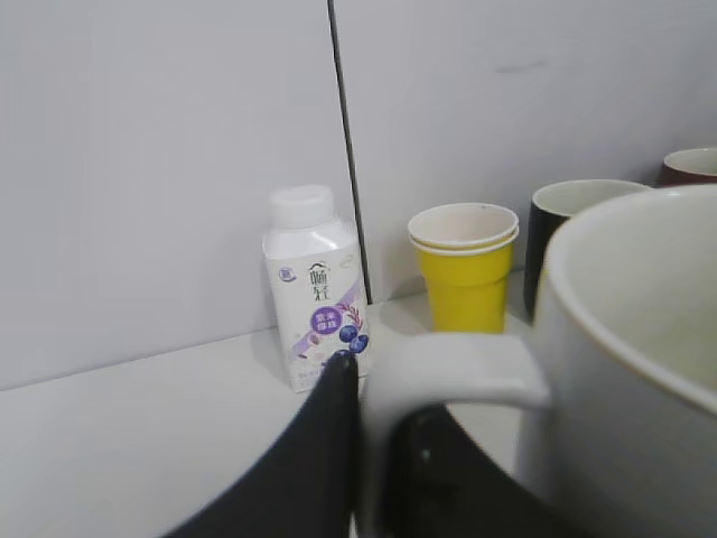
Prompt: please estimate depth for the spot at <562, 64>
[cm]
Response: approx. 43.2 centimetres

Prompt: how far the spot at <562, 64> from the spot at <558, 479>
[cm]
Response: approx. 40.4 centimetres

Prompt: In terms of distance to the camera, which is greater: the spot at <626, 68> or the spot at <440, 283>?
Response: the spot at <626, 68>

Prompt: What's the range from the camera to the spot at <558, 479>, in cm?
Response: approx. 9.4 centimetres

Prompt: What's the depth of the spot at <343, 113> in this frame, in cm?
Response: approx. 40.4 centimetres

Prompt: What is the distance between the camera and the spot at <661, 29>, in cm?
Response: approx. 44.6 centimetres

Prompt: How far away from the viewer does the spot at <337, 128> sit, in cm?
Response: approx. 39.9 centimetres

